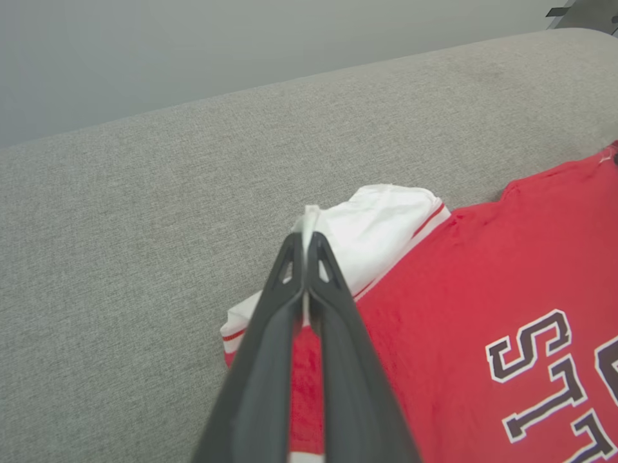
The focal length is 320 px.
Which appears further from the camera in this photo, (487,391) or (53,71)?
(53,71)

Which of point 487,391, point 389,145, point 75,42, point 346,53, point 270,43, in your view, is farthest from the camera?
point 346,53

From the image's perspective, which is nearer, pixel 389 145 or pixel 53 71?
pixel 389 145

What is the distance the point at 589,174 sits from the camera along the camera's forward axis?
25.9cm

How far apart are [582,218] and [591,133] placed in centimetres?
13.7

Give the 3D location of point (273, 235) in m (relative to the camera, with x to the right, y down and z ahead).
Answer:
(-0.023, 0.002, 0.205)

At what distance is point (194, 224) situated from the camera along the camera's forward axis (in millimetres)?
201

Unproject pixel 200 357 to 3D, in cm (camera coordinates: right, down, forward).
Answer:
(-5.8, 6.8, 16.6)

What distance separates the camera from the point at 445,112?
0.953 ft

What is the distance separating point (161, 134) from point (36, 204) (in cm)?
9.9

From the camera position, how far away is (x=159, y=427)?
0.492ft

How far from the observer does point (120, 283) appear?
177mm

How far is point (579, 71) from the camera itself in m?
0.375

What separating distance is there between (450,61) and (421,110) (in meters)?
0.109

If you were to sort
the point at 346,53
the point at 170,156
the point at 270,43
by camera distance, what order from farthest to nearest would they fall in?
1. the point at 346,53
2. the point at 270,43
3. the point at 170,156

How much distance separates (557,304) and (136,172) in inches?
11.63

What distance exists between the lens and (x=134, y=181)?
8.38 inches

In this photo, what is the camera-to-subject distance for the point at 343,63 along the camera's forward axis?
511 millimetres

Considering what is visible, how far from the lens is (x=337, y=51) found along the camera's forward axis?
19.23 inches

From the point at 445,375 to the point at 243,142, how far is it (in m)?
0.206

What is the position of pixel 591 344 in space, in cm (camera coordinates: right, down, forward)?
(17.2, 6.9, 19.3)

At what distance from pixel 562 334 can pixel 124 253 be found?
0.272m

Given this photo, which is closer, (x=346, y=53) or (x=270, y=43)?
(x=270, y=43)
